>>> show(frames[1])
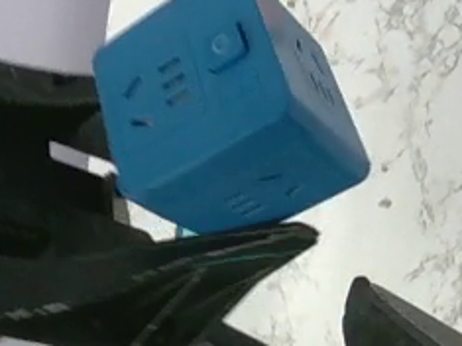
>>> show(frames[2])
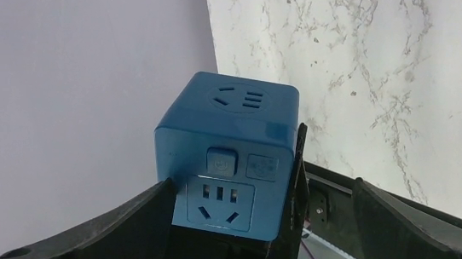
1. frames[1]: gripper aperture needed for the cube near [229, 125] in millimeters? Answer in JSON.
{"estimate_mm": 75}
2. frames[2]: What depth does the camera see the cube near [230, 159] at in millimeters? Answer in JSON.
{"estimate_mm": 136}
